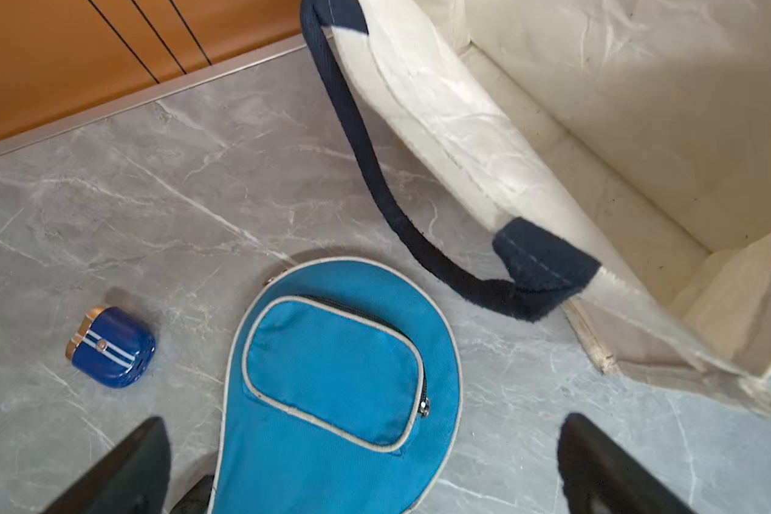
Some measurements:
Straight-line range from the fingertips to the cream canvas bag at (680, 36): 30 centimeters.
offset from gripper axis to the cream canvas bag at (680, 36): Right: 20 centimeters / up: 6 centimeters.
